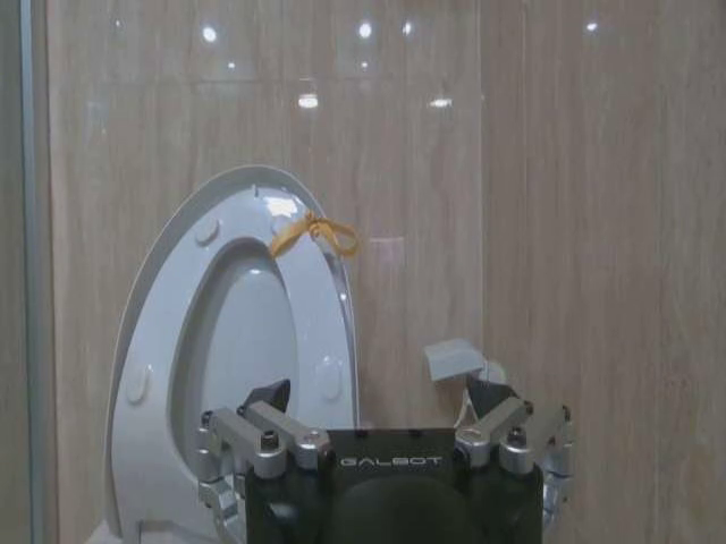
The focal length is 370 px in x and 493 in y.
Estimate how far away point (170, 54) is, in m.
0.906
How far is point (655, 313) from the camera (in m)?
0.354
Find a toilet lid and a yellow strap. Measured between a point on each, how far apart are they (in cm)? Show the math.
Toilet lid: pixel (225, 320), depth ≈ 64.2 cm
Yellow strap: pixel (323, 227), depth ≈ 61.0 cm
Offset in the image plane ≈ 21.4 cm
Depth offset = 64.2 - 61.0 = 3.2 cm
Straight-line distance = sqrt(offset in the image plane^2 + depth offset^2) = sqrt(21.4^2 + 3.2^2) = 21.6 cm
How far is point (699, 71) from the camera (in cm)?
31.1
